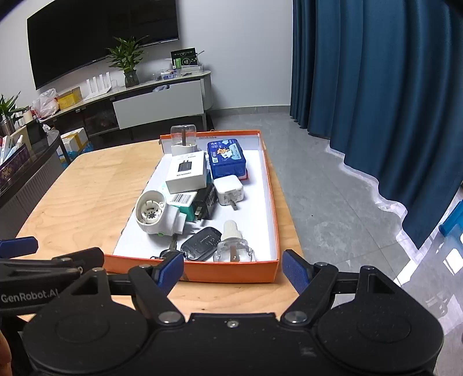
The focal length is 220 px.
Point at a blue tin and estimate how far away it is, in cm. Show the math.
Position in the image: (227, 159)
Endpoints: (209, 163), (244, 157)
Apparent span = √((244 - 209)² + (163 - 157)²) = 36 px
Physical span ≈ 5.9 cm
Distance from the camera = focal length × physical span / apparent span = 220 × 5.9 / 36 = 36.1 cm
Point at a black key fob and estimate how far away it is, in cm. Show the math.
Position in the image: (201, 243)
Endpoints: (195, 233), (210, 258)
Apparent span = √((210 - 195)² + (258 - 233)²) = 29 px
Physical span ≈ 3.7 cm
Distance from the camera = focal length × physical span / apparent span = 220 × 3.7 / 29 = 28.1 cm
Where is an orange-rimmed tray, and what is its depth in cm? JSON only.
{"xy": [231, 272], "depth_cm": 22.0}
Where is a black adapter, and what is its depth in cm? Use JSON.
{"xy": [207, 204], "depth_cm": 31.1}
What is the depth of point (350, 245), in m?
0.714
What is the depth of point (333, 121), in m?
1.161
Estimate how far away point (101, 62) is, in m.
1.172
